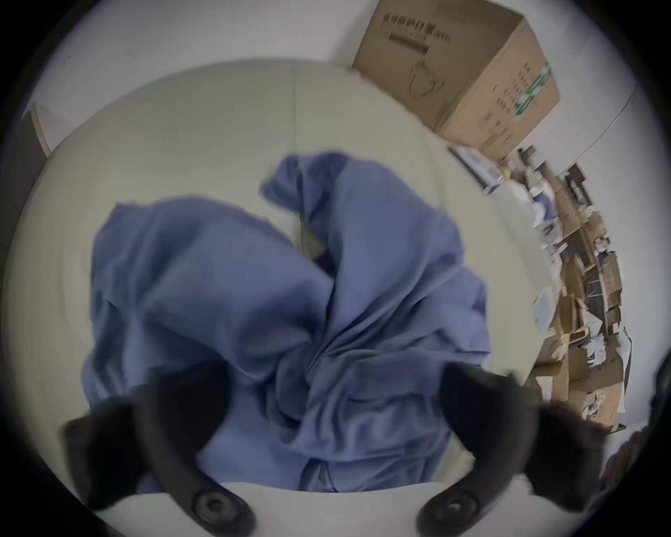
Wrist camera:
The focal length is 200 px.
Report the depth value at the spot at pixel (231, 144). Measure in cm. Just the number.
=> 19.9
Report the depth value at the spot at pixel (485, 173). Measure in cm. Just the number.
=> 41.0
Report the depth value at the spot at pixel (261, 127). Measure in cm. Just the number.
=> 22.5
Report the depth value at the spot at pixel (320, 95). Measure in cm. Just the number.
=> 31.8
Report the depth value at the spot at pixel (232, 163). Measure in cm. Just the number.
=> 18.9
